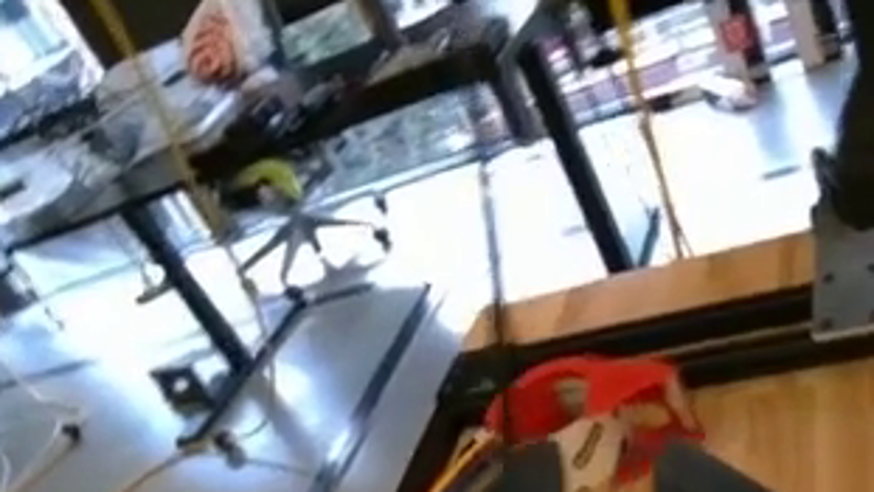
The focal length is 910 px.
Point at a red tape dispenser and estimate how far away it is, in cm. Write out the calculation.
Pixel: (594, 403)
Opposite edges: (563, 357), (617, 481)
Apparent span = sqrt((617 - 563)^2 + (481 - 357)^2) = 135 px
True span: about 9.1 cm
Distance = focal length * true span / apparent span = 910 * 9.1 / 135 = 61.3 cm
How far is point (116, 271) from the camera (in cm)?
433.9
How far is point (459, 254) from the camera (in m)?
3.190
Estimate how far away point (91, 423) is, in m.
3.286
